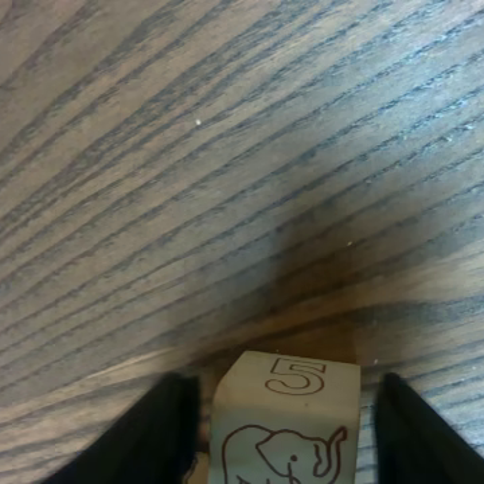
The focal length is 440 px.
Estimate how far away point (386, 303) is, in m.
0.110
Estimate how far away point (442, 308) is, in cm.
10.7
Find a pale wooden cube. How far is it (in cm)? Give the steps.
Position in the image: (284, 433)
Edge pixels: (211, 416), (358, 423)
Size in the image = sqrt((358 - 211)**2 + (423 - 416)**2) = 147 px
True size ~ 3.0 cm
Distance = focal length * true size / size in the image = 440 * 3.0 / 147 = 9.0 cm
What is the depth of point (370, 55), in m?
0.105
